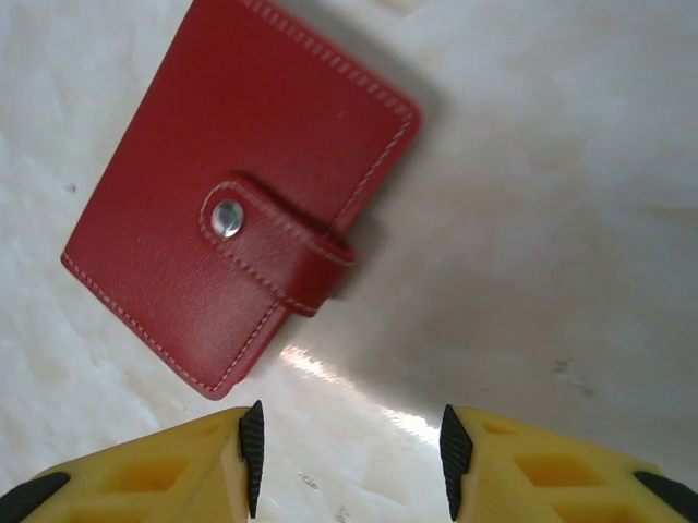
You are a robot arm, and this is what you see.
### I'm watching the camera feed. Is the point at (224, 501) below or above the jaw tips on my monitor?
below

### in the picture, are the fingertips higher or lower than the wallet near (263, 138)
lower

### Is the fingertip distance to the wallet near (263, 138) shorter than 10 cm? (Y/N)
Y

